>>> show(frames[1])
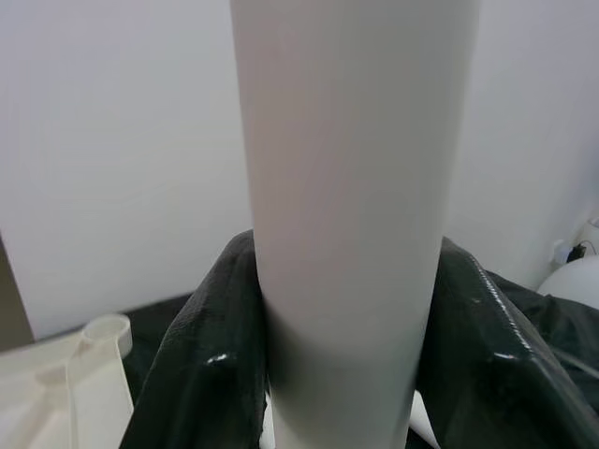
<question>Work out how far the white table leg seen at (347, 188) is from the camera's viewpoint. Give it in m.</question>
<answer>I'd say 0.054 m.</answer>
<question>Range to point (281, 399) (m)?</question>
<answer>Roughly 0.076 m.</answer>
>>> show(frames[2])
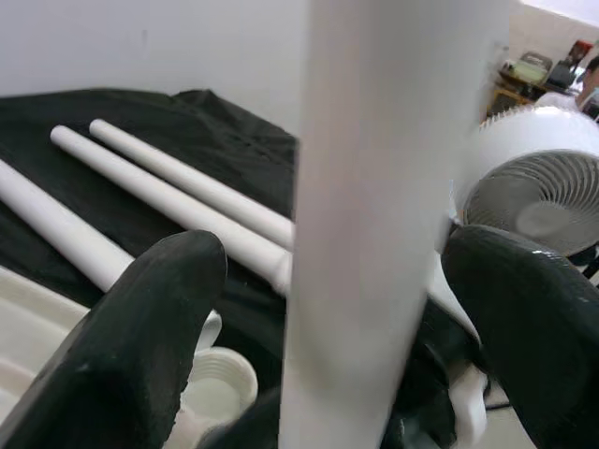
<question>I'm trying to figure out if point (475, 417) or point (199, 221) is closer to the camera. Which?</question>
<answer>Point (475, 417) sits closer.</answer>
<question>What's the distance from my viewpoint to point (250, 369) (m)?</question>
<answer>Close to 0.316 m.</answer>
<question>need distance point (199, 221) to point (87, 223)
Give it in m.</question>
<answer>They're about 0.135 m apart.</answer>
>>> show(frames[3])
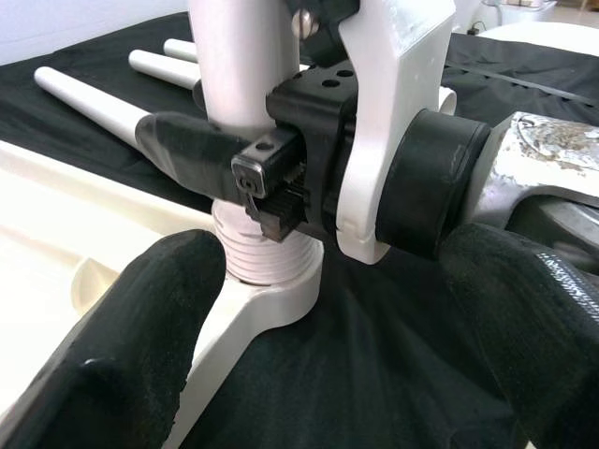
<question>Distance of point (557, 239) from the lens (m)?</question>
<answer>Maybe 0.090 m.</answer>
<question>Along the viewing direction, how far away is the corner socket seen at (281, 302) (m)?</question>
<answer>Approximately 0.202 m.</answer>
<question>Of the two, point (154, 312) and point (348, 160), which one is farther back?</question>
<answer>Point (348, 160) is further away.</answer>
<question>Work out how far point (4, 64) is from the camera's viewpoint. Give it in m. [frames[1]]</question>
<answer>0.389 m or so.</answer>
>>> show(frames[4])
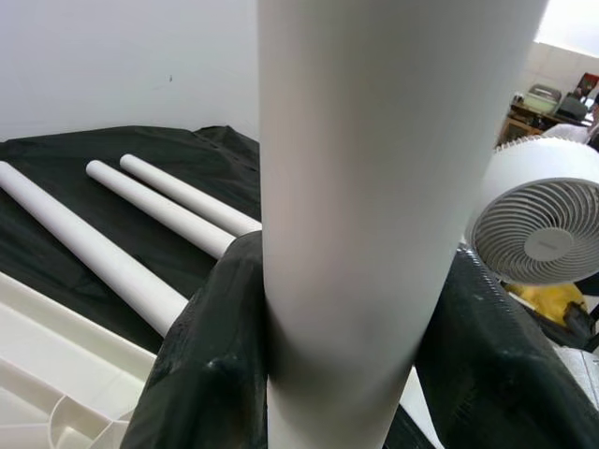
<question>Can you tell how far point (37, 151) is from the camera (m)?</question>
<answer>Maybe 0.563 m.</answer>
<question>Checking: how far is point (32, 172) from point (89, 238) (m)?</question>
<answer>The distance is about 0.209 m.</answer>
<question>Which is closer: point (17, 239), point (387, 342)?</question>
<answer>That's point (387, 342).</answer>
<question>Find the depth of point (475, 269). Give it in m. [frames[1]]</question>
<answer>Depth: 0.067 m.</answer>
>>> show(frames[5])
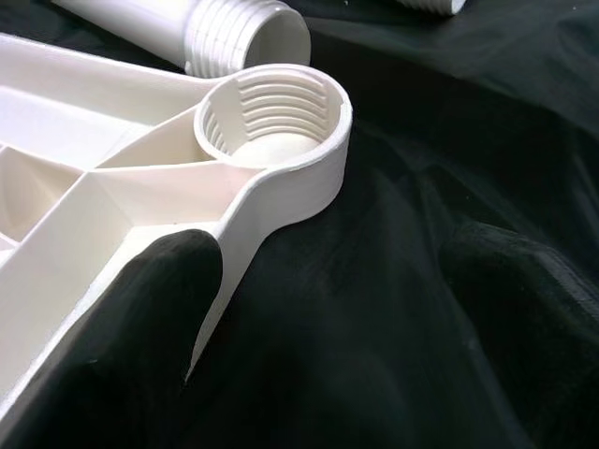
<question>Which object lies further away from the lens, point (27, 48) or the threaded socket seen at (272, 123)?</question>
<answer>Point (27, 48) is further away.</answer>
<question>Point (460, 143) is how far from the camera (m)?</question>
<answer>The depth is 0.174 m.</answer>
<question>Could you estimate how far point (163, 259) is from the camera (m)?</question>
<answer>Looks like 0.075 m.</answer>
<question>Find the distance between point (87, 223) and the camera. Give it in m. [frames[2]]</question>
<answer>It's roughly 0.463 m from the lens.</answer>
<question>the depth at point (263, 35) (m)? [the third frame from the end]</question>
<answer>Maybe 0.114 m.</answer>
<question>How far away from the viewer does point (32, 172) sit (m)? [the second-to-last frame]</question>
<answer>It's roughly 0.555 m from the lens.</answer>
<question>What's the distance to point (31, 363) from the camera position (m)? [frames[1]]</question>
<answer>Roughly 0.449 m from the viewpoint.</answer>
